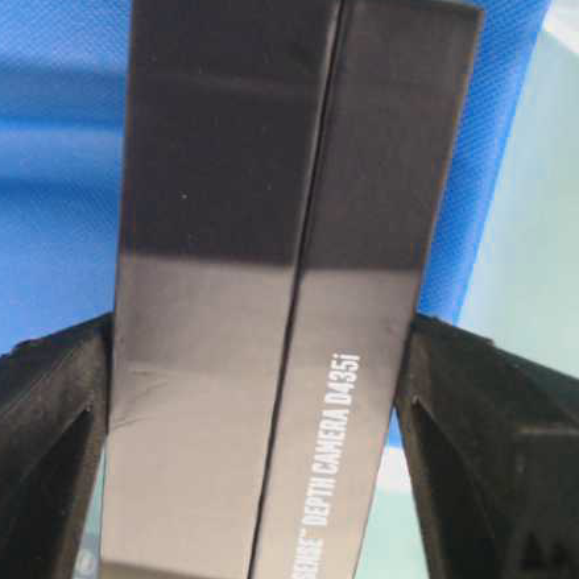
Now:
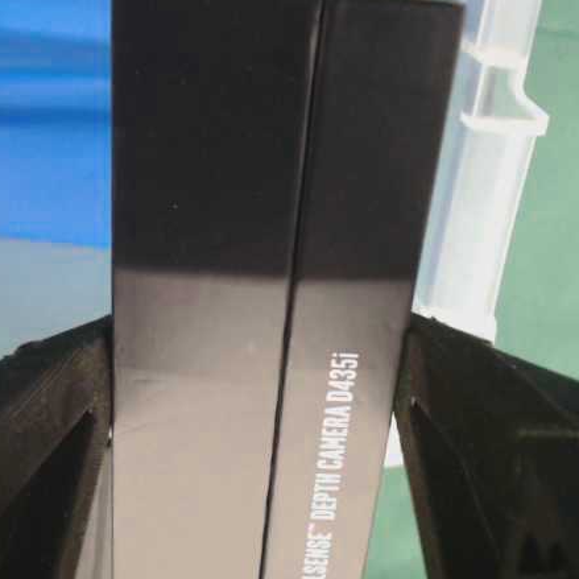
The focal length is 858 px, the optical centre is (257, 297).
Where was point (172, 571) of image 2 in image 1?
out of view
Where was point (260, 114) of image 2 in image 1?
moved
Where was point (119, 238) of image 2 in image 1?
moved
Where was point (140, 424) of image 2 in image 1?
moved
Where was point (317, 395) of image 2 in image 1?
moved
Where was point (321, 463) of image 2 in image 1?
moved
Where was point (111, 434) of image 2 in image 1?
moved
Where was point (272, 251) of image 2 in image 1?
moved
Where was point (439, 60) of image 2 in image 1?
moved
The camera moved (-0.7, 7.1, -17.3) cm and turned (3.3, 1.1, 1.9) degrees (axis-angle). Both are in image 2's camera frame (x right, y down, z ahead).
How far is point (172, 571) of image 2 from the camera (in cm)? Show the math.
Same point in image 1: out of view, so can't triangulate
Estimated depth ≈ 15.9 cm
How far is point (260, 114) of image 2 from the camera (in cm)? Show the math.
Same point in image 1: it moved, so can't triangulate
Estimated depth ≈ 12.0 cm
